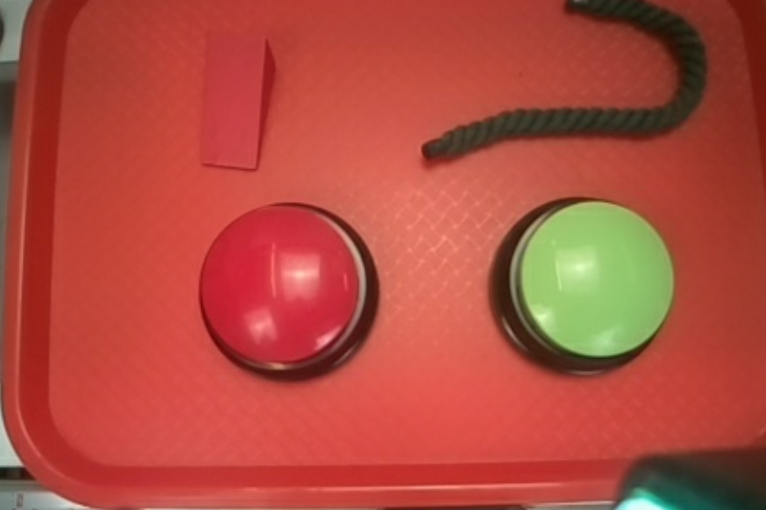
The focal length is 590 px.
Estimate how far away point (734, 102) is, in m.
0.313
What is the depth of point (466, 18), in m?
0.314
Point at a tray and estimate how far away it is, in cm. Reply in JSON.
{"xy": [59, 436], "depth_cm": 29.3}
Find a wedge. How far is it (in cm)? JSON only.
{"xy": [235, 102], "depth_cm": 30.1}
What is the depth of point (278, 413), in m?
0.295
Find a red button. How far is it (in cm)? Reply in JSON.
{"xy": [287, 285], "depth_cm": 27.2}
